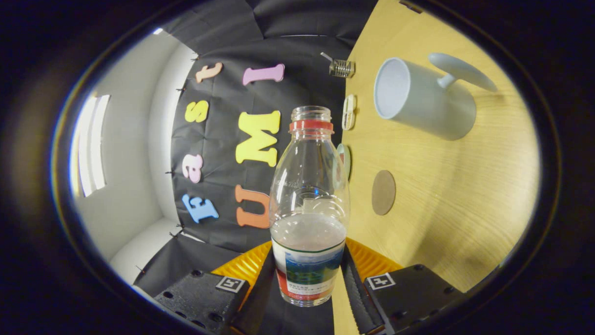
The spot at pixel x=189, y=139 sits 42 inches from the camera.
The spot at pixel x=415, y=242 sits 6 inches from the camera.
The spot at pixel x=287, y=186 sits 4 inches from the camera.
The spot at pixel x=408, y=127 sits 9 inches from the camera.
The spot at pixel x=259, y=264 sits 3 inches from the camera.
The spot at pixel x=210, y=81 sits 38 inches from the camera.
